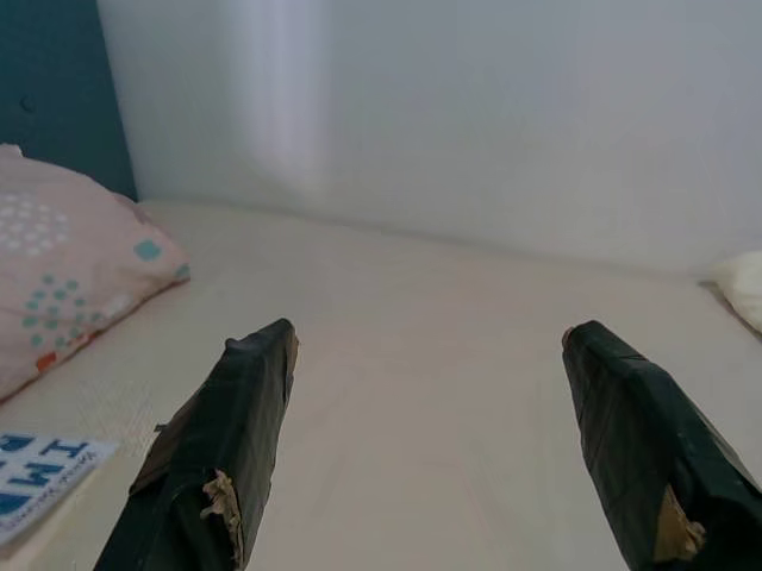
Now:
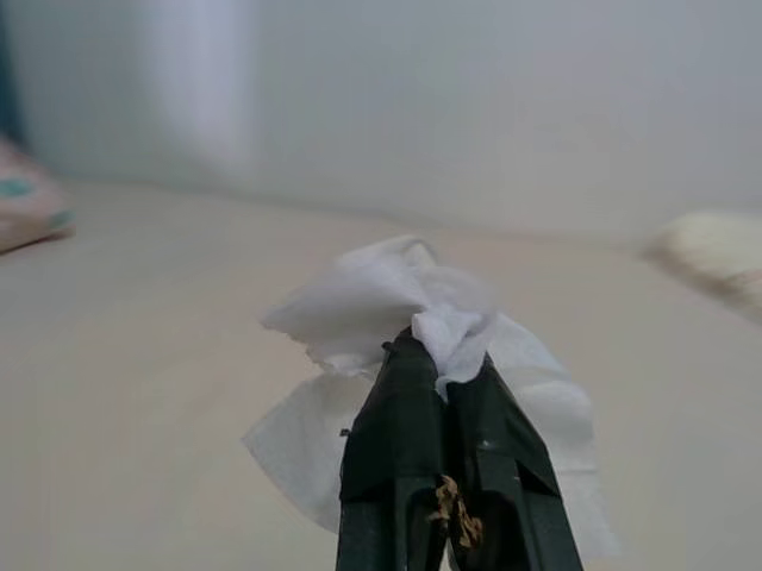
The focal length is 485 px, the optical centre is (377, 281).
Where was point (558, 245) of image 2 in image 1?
[616, 278]
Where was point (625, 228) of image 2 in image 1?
[683, 262]
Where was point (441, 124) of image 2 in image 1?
[508, 162]
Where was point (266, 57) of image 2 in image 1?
[344, 99]
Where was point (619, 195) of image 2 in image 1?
[680, 231]
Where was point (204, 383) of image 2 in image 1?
[330, 465]
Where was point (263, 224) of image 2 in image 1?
[345, 261]
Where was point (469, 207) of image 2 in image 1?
[532, 238]
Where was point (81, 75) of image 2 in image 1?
[179, 115]
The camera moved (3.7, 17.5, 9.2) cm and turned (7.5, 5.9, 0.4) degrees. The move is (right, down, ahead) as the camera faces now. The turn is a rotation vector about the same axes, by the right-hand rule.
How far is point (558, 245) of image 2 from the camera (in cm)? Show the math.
Match in image 1: (616, 278)
Lens distortion: small
Without the rotation = (616, 278) rotated by (-7.5, -5.9, -0.4) degrees = (558, 339)
Parallax in y = 339 − 245 = 94 px
Pixels from centre = 339 − 281 = 58 px
Depth = (focal length × move down − pixels from centre × move ahead) ÷ parallax = (485 × 17.5 − 58 × 9.2) ÷ 94 = (8487.5 − 533.6) ÷ 94 = 7953.9 ÷ 94 = 84.6 cm
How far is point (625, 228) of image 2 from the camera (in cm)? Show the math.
Match in image 1: (683, 262)
Lens distortion: small
Without the rotation = (683, 262) rotated by (-7.5, -5.9, -0.4) degrees = (618, 323)
Parallax in y = 323 − 228 = 95 px
Pixels from centre = 323 − 281 = 42 px
Depth = (focal length × move down − pixels from centre × move ahead) ÷ parallax = (485 × 17.5 − 42 × 9.2) ÷ 95 = (8487.5 − 386.4) ÷ 95 = 8101.1 ÷ 95 = 85.3 cm
